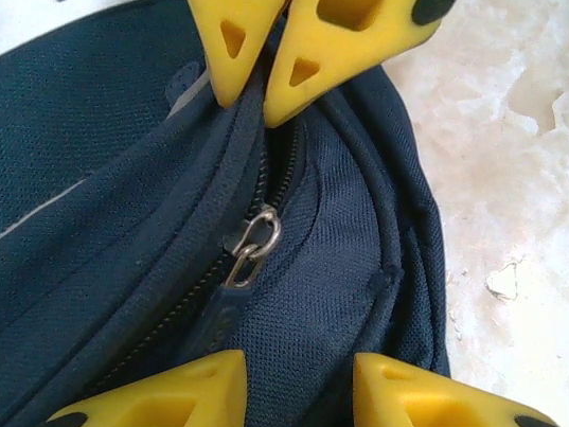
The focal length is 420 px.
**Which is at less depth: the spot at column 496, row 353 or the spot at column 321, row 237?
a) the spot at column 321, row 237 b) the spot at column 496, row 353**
a

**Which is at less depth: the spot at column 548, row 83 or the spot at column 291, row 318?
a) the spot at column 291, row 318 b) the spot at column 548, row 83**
a

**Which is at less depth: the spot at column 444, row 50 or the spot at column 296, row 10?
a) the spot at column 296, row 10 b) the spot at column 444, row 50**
a

